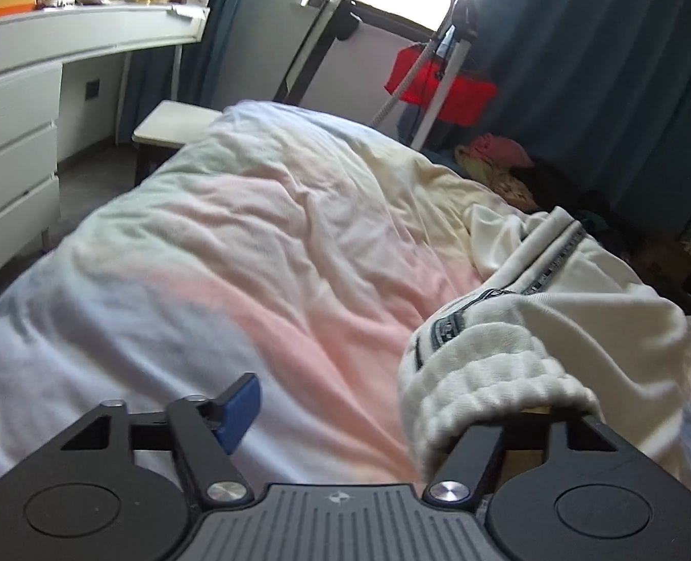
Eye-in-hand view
How far from the camera would you say the bed at pixel (x=234, y=251) is? No need to be exact. Say it as you would aloud.
=> One foot.
depth from camera for the surface at (x=607, y=152)
No need to be exact. Say it as you would aloud.
=> Five feet.
Say the depth of the surface at (x=227, y=250). No need to be exact. Say it as you would aloud.
=> One foot.
